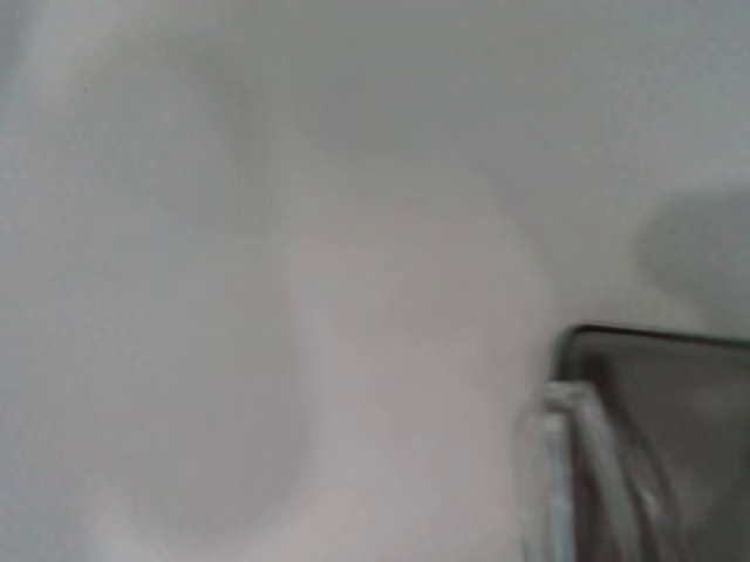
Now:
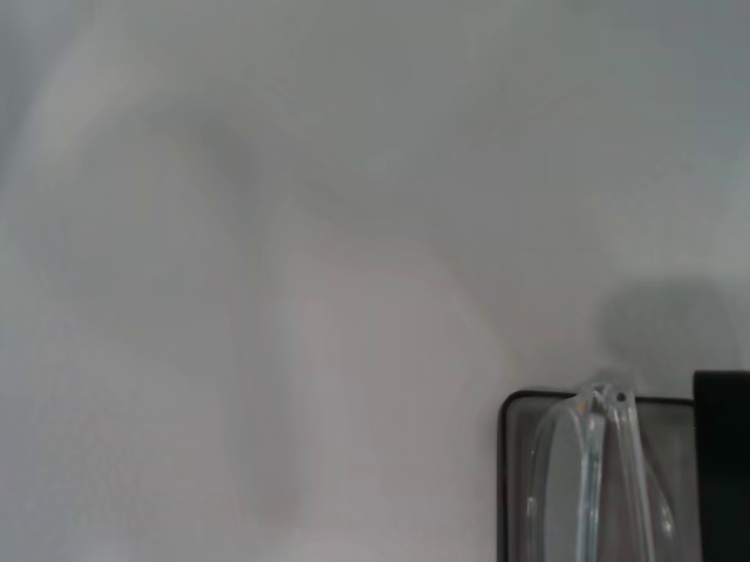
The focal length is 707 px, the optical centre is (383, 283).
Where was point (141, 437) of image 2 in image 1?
[149, 396]
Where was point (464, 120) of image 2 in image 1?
[490, 55]
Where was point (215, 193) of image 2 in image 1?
[220, 140]
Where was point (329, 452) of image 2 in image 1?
[341, 415]
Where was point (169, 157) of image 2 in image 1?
[172, 100]
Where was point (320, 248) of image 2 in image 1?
[332, 200]
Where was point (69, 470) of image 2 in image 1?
[78, 428]
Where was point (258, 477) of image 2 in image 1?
[268, 439]
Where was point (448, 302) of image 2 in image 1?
[468, 259]
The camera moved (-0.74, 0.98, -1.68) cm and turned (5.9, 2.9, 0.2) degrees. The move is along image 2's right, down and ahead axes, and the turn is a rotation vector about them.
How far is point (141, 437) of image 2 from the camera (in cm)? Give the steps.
Same point in image 1: (149, 396)
Lens distortion: small
Corrected for the turn = (149, 396) rotated by (-5.9, -2.9, -0.2) degrees = (103, 476)
Parallax in y = 476 − 437 = 39 px
Pixels from centre = 476 − 283 = 193 px
Depth = (focal length × move down − pixels from centre × move ahead) / parallax = (707 × 0.98 − 193 × (-1.68)) / 39 = (692.86 − (-324.24)) / 39 = 1017.1 / 39 = 26.1 cm
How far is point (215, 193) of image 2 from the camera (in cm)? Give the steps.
Same point in image 1: (220, 140)
Lens distortion: small
Corrected for the turn = (220, 140) rotated by (-5.9, -2.9, -0.2) degrees = (184, 214)
Parallax in x = 184 − 215 = -31 px
Pixels from centre = 184 − 383 = -199 px
Depth = (focal length × move right − pixels from centre × move ahead) / parallax = (707 × (-0.74) − (-199) × (-1.68)) / (-31) = (-523.18 − 334.32) / (-31) = -857.5 / (-31) = 27.7 cm
